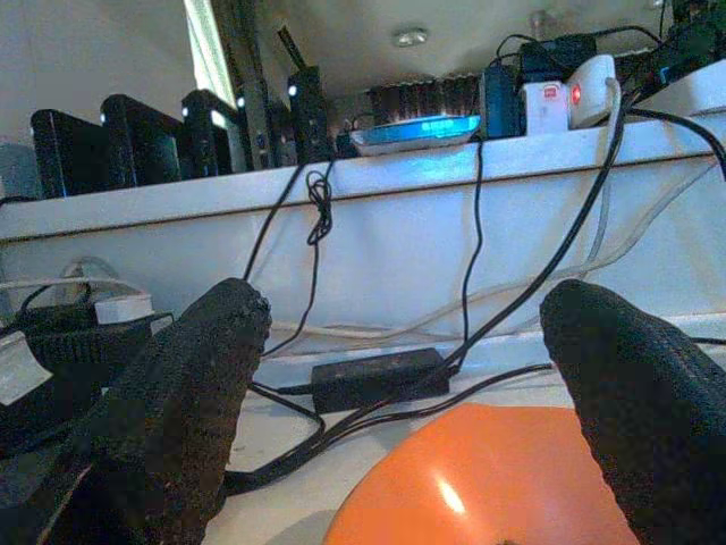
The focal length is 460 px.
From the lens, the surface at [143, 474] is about 5.7cm away.
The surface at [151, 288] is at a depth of 49.6cm.
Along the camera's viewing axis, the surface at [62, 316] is 41.1cm out.
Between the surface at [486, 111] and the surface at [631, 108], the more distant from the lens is the surface at [486, 111].
